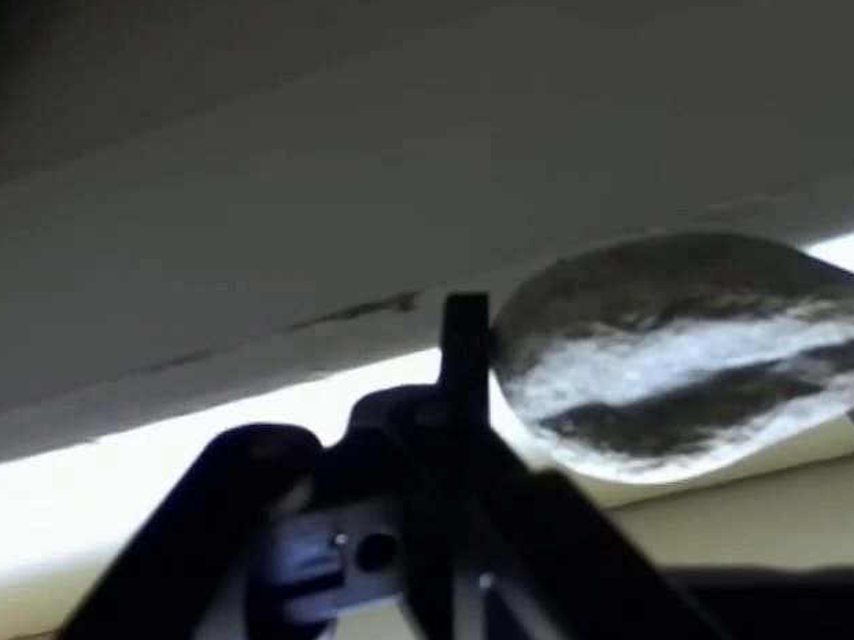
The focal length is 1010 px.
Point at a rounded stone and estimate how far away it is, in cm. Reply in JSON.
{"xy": [694, 343], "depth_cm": 14.3}
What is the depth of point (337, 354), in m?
0.218
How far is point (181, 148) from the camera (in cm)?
34.0
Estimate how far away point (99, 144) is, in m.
0.377
